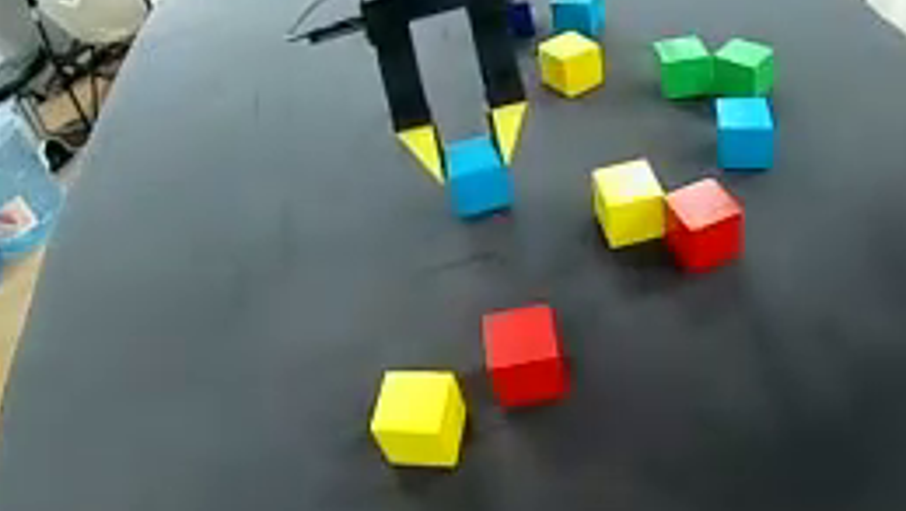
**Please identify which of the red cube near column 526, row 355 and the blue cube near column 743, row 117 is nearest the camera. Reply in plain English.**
Of the red cube near column 526, row 355 and the blue cube near column 743, row 117, the shallower in depth is the red cube.

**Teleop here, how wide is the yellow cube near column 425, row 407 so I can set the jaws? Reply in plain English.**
The yellow cube near column 425, row 407 has a width of 3.8 cm.

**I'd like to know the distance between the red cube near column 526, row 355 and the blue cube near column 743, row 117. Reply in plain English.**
The distance from the red cube near column 526, row 355 to the blue cube near column 743, row 117 is 19.5 cm.

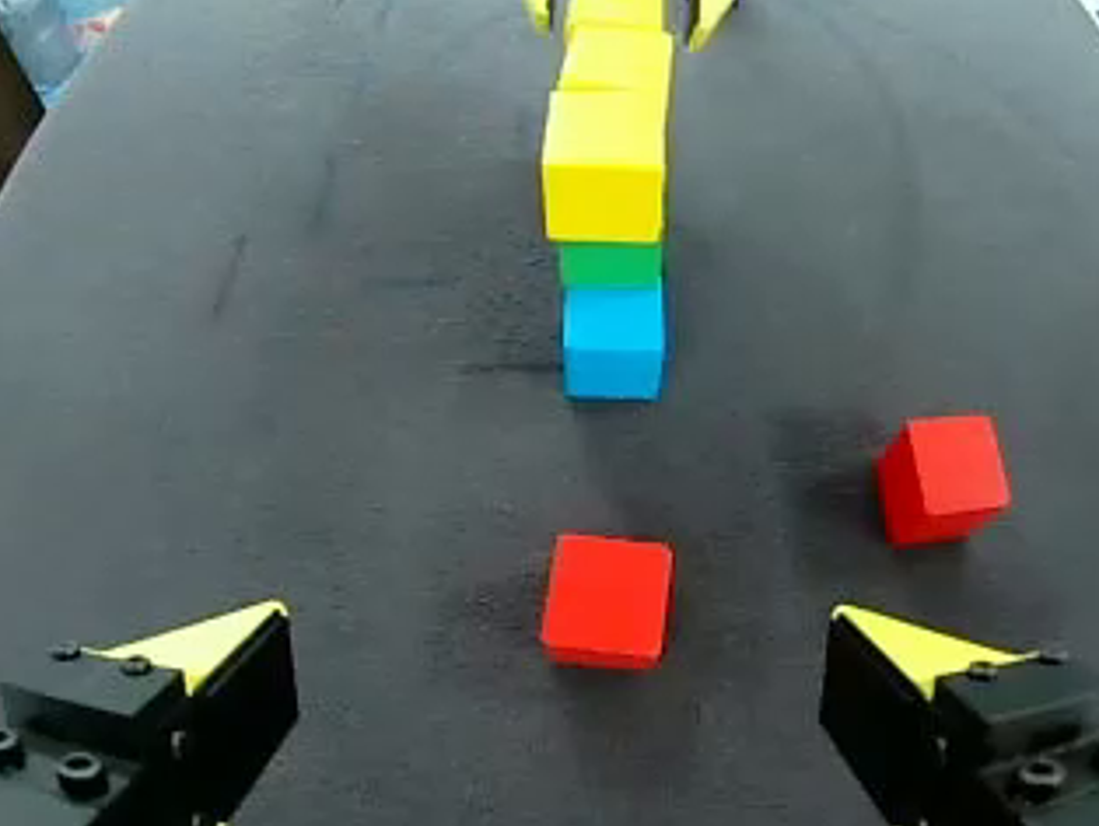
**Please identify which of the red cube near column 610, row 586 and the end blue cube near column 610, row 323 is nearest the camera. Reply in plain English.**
Of the red cube near column 610, row 586 and the end blue cube near column 610, row 323, the shallower in depth is the red cube.

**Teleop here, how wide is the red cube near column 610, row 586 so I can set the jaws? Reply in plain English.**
The red cube near column 610, row 586 has a width of 3.1 cm.

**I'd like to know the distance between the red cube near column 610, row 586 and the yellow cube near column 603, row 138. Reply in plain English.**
The distance from the red cube near column 610, row 586 to the yellow cube near column 603, row 138 is 11.4 cm.

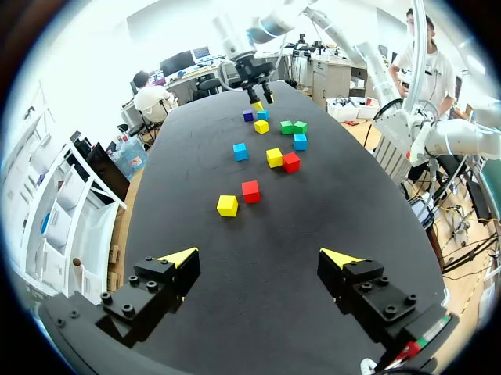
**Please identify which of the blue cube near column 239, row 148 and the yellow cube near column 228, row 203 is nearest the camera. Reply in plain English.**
Of the blue cube near column 239, row 148 and the yellow cube near column 228, row 203, the shallower in depth is the yellow cube.

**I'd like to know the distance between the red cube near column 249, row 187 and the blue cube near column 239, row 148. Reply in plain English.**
The distance from the red cube near column 249, row 187 to the blue cube near column 239, row 148 is 12.9 cm.

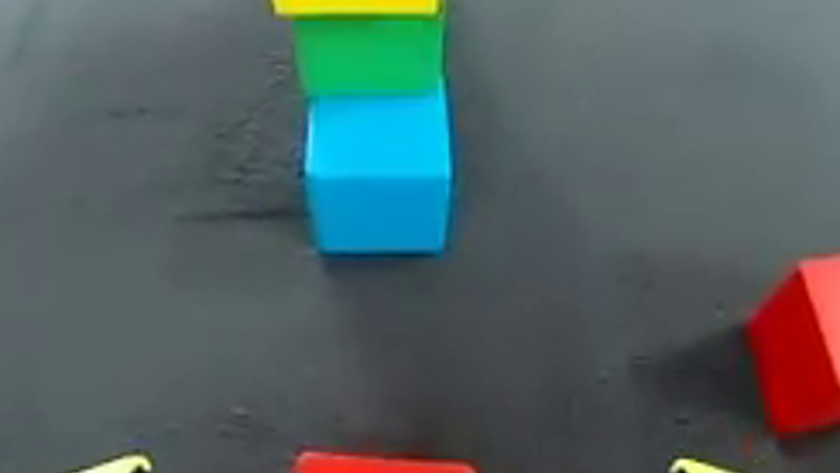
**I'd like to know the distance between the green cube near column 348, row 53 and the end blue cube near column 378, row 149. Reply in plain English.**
The distance from the green cube near column 348, row 53 to the end blue cube near column 378, row 149 is 2.1 cm.

